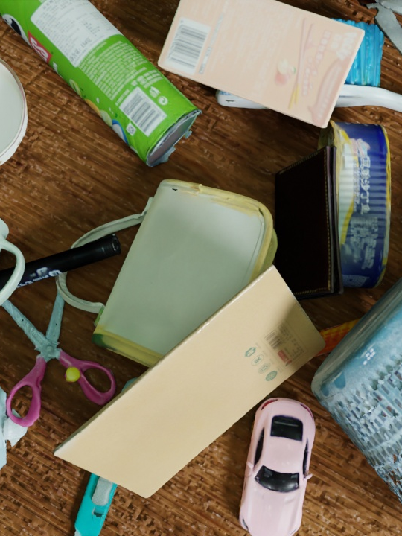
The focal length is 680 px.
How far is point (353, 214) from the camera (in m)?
0.575
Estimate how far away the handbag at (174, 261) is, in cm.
60.6
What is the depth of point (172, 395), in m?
0.537
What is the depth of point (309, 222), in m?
0.577
